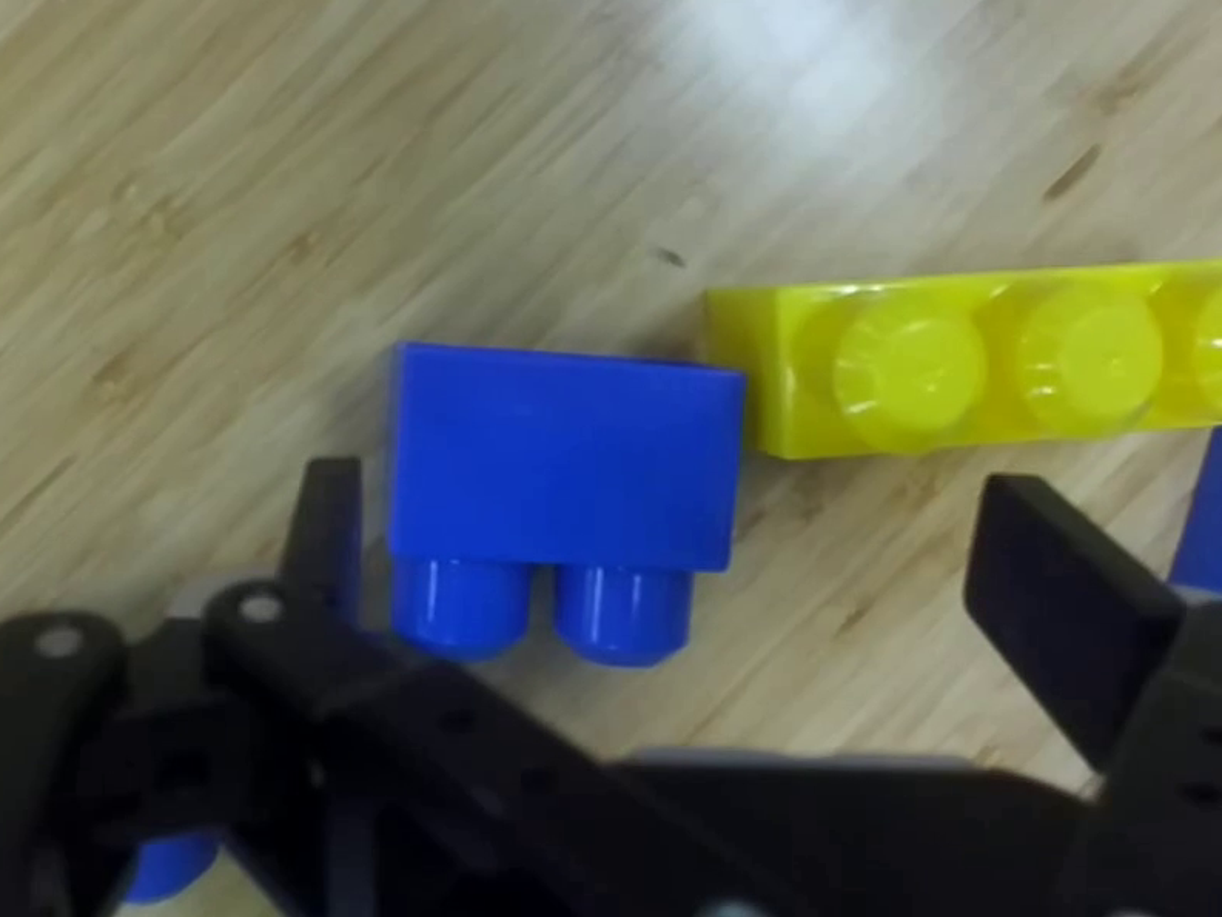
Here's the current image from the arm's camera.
The width of the squarish blue block is 64 mm.
The three-stud yellow brick sits 189 mm from the camera.
The distance from the camera to the squarish blue block is 204 mm.
